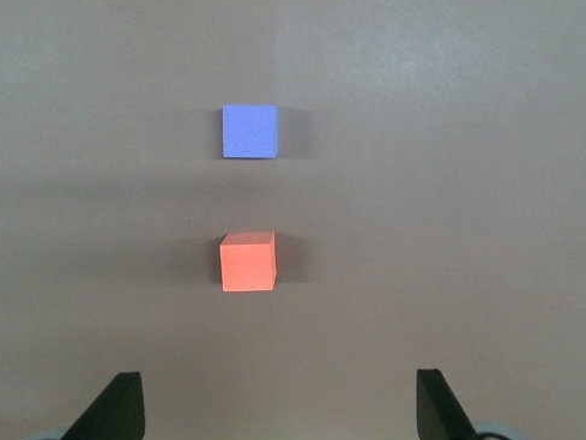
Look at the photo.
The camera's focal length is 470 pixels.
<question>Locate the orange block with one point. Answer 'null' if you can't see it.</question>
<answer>column 248, row 261</answer>
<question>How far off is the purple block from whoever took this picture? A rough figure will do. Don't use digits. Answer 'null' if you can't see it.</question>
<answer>Fifty-three centimetres.</answer>
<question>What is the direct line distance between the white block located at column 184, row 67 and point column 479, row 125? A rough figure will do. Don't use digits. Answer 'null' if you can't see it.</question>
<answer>null</answer>
